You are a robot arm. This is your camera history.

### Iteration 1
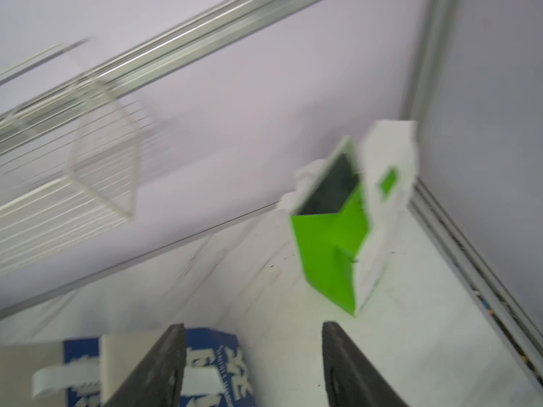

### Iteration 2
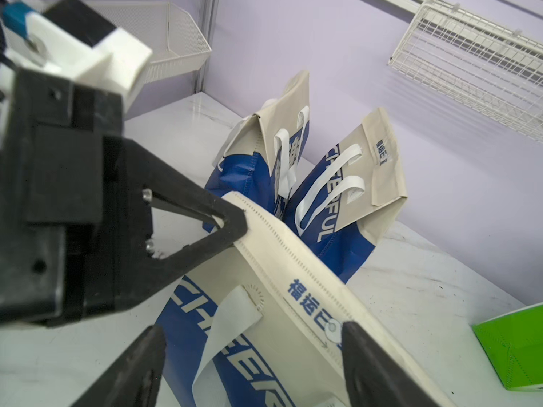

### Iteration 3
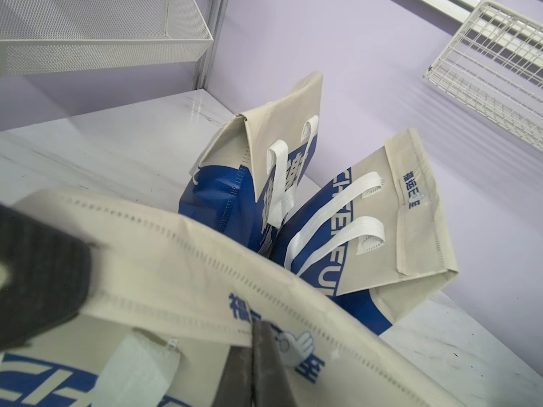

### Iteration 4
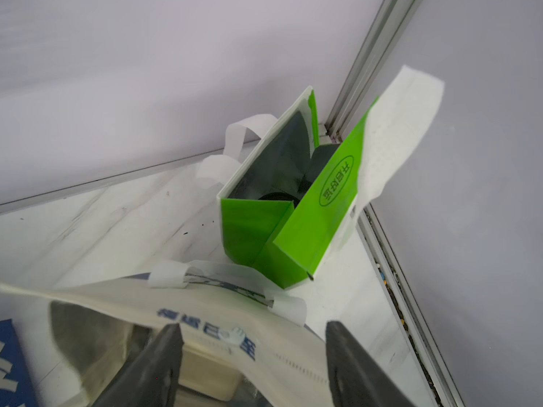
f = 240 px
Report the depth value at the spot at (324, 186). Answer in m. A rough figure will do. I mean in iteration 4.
around 0.16 meters

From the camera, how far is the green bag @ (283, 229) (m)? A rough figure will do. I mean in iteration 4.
around 0.15 meters

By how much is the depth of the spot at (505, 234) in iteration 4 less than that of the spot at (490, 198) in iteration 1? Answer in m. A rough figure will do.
0.11 meters

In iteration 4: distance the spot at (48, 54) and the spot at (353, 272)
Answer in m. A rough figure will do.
around 0.50 meters

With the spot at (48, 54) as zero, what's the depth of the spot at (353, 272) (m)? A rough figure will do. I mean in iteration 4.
around 0.20 meters

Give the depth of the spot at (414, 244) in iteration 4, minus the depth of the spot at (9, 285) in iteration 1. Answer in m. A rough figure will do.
-0.12 meters

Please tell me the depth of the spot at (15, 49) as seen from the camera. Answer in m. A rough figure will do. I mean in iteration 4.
around 0.22 meters

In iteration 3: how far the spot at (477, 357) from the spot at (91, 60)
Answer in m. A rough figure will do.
around 0.81 meters

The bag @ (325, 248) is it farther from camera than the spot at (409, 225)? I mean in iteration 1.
no

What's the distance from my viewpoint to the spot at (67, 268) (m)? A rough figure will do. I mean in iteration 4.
around 0.38 meters

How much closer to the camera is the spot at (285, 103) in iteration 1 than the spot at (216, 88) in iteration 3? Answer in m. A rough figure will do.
0.30 meters

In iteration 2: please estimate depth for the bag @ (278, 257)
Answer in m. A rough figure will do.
around 0.15 meters

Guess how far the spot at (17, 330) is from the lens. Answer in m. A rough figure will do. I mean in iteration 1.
around 0.59 meters

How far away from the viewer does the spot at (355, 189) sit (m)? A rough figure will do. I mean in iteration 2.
around 0.32 meters

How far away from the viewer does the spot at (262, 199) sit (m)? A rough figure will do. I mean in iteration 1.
around 0.58 meters

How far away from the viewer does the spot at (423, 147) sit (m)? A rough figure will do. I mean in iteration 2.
around 0.60 meters

